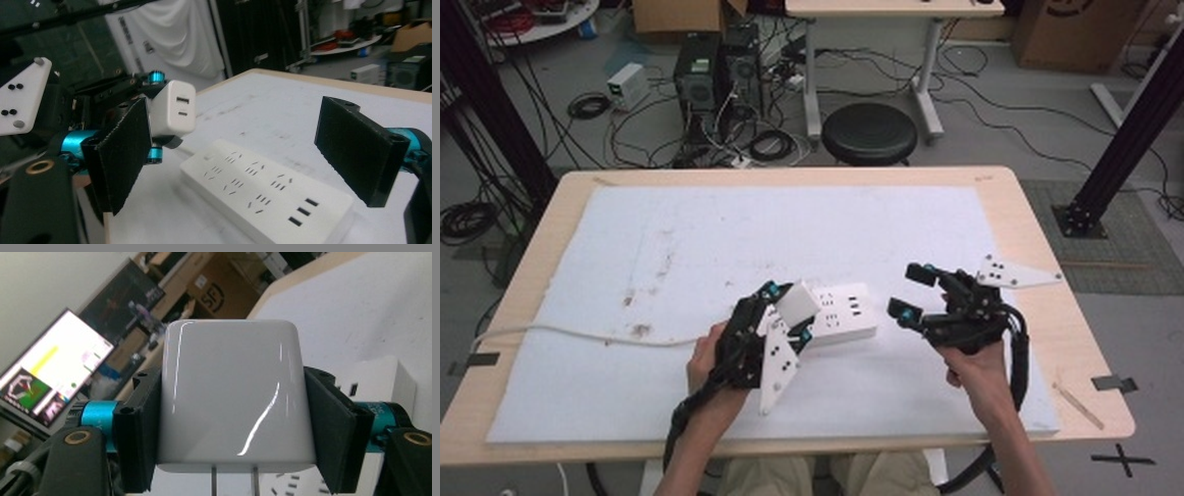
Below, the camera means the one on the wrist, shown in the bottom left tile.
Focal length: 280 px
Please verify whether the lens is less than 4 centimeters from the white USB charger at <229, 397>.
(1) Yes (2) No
2
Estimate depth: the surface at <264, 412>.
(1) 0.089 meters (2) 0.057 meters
1
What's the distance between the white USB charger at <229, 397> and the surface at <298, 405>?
0.023 meters
